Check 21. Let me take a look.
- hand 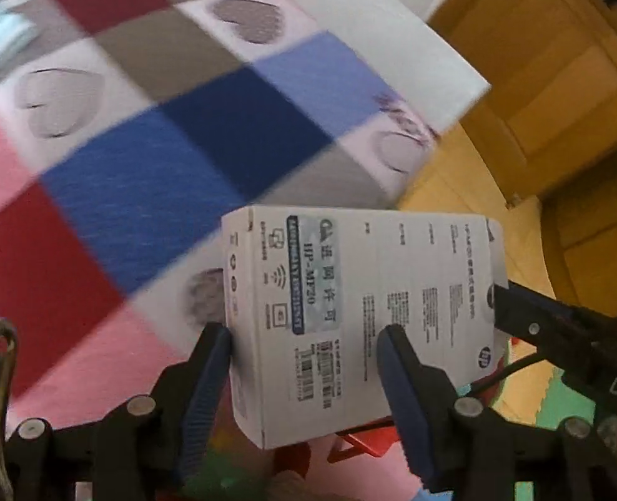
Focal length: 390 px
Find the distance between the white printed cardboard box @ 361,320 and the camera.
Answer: Its depth is about 12.5cm.
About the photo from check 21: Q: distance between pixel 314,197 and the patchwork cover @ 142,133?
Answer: roughly 9.7cm
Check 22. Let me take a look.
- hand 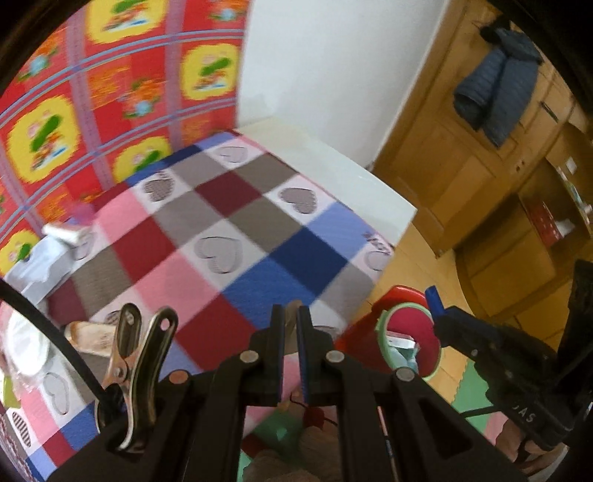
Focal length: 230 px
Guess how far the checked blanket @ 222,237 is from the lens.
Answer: 27.3cm, roughly.
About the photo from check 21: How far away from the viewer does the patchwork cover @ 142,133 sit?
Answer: About 17.8cm.
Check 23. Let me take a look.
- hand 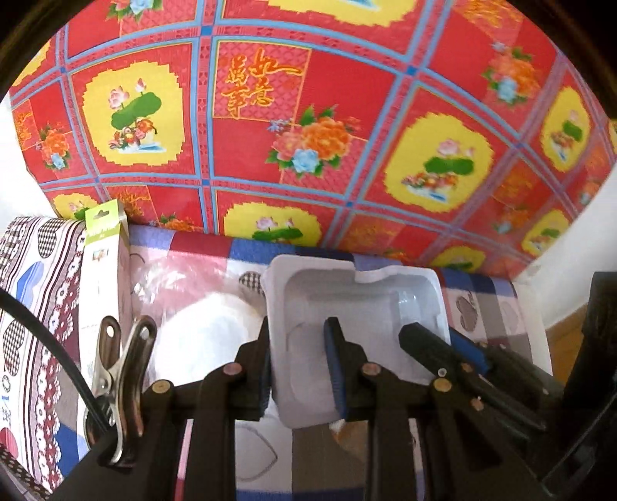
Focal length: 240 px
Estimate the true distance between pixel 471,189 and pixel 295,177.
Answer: Roughly 19.1cm in a straight line.
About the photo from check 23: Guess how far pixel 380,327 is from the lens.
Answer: It's 14.5cm away.
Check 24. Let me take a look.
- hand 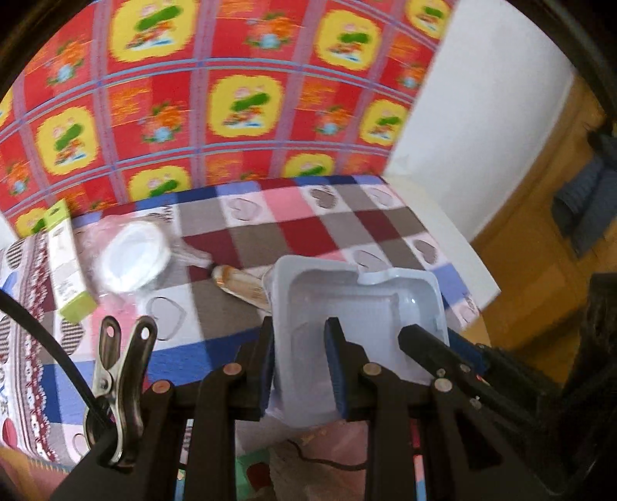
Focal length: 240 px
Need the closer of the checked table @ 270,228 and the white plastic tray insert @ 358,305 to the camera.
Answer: Looks like the white plastic tray insert.
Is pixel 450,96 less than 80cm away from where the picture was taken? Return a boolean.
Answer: true
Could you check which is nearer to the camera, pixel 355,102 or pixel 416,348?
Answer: Pixel 416,348, I think.
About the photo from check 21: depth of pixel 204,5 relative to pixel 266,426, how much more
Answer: Something like 12.3cm.
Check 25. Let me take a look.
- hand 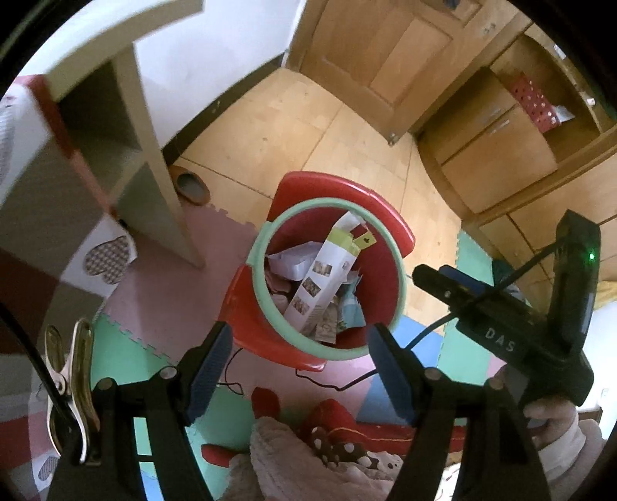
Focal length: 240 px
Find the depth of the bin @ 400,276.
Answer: The bin @ 400,276 sits about 37.4cm away.
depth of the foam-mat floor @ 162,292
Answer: About 70.2cm.
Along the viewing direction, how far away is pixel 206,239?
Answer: Roughly 78.4cm from the viewpoint.
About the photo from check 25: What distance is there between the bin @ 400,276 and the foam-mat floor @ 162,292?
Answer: Straight line: 71.6cm.
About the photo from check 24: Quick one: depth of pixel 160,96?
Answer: Looks like 22.5cm.
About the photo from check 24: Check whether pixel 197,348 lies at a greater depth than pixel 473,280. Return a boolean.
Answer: false
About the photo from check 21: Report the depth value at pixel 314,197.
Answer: About 20.2cm from the camera.
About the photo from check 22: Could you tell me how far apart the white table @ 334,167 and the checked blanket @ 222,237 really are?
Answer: Best guess: 25.8cm.
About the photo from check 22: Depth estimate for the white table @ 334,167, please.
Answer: Roughly 40.4cm from the viewpoint.
